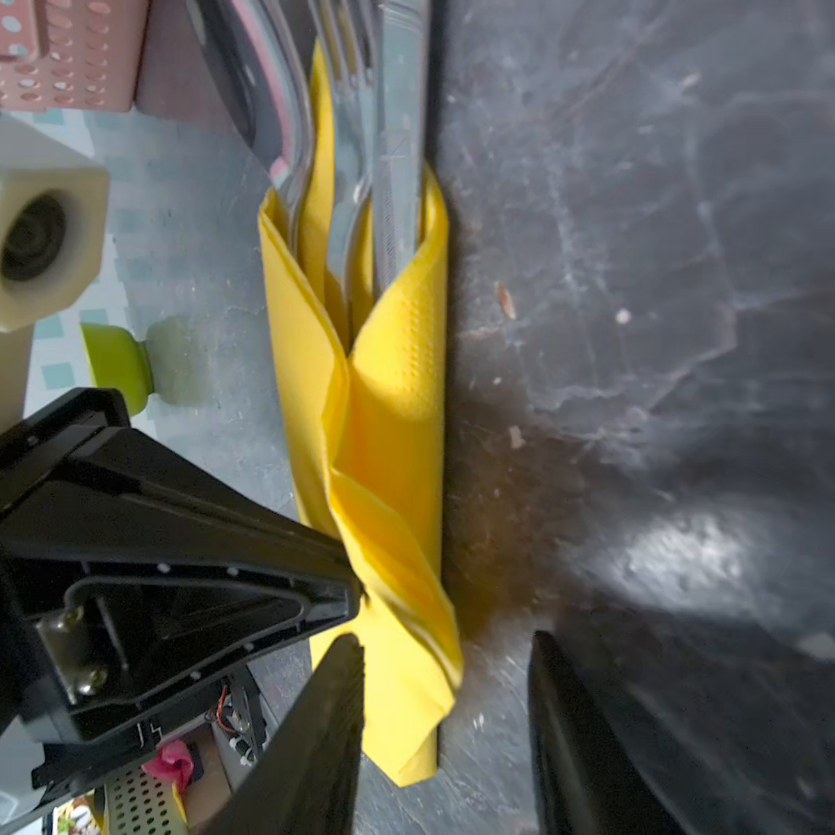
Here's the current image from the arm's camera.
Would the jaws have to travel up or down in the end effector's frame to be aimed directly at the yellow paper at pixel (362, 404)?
Up
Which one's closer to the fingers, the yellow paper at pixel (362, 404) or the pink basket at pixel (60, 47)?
The yellow paper
